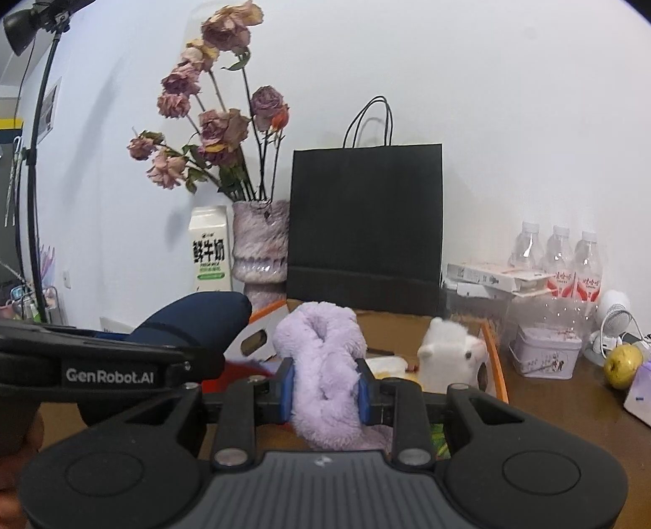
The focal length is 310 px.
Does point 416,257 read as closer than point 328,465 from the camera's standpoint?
No

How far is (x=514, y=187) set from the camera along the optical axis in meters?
0.463

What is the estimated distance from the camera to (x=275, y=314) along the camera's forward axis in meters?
0.482

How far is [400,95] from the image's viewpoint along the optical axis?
0.513 meters

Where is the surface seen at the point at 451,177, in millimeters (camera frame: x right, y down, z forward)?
(221, -158, 506)

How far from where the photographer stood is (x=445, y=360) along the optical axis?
0.825 feet

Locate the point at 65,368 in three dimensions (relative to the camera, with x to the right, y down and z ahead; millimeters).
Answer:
(-84, 31, 70)

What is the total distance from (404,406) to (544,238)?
531mm

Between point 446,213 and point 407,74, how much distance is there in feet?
0.917

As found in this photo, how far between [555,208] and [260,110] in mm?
515

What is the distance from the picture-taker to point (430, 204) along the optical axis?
1.361 feet

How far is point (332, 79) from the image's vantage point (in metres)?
0.555

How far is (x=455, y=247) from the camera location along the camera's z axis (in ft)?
1.710

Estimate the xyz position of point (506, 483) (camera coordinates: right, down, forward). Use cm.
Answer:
(3.3, 3.9, 3.9)

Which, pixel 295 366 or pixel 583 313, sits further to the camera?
pixel 583 313

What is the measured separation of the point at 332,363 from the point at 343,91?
0.579m

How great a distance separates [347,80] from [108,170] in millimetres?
878

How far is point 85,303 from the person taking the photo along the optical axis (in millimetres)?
1083

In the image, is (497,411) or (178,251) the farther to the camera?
(178,251)

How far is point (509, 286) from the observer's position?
0.360m

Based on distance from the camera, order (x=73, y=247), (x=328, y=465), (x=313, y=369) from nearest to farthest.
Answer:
(x=328, y=465) → (x=313, y=369) → (x=73, y=247)

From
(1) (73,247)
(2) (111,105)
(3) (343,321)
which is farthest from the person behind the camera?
(1) (73,247)

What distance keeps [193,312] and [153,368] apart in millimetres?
84
